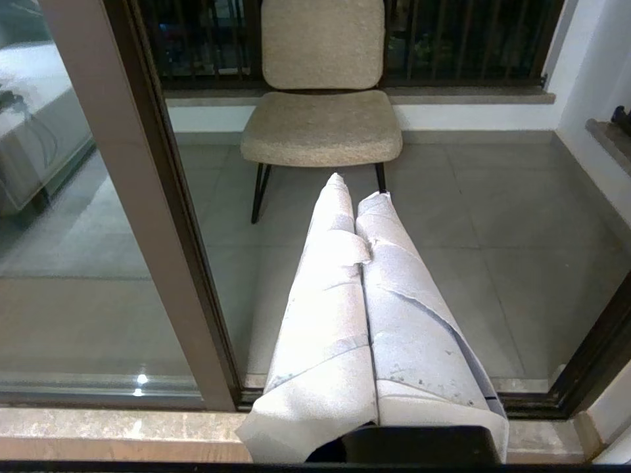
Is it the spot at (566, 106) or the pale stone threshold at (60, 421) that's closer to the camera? pale stone threshold at (60, 421)
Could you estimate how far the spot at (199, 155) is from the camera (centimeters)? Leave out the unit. 228.4
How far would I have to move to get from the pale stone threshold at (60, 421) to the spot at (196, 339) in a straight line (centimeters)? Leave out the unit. 57.5
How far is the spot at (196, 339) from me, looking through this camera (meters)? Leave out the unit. 0.982
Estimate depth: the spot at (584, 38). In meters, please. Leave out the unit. 1.941
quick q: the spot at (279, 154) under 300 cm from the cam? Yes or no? Yes.
